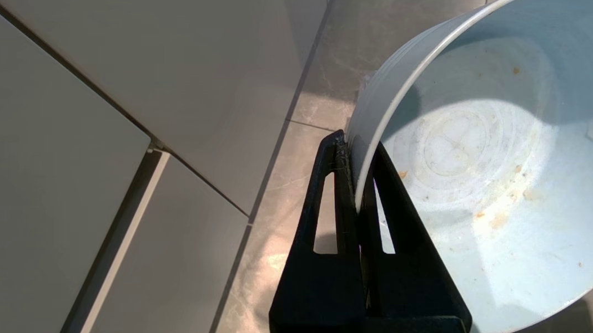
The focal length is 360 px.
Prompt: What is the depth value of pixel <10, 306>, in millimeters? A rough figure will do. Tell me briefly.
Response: That's 225 mm.

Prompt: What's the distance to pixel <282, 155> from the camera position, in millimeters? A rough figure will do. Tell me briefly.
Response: Pixel <282, 155> sits about 782 mm away.

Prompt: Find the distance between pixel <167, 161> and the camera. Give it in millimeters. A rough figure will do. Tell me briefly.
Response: Around 338 mm.

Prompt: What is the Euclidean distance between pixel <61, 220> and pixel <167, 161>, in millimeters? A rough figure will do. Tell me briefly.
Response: Close to 109 mm.

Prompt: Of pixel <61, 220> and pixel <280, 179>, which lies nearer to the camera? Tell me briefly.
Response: Pixel <61, 220>, it seems.

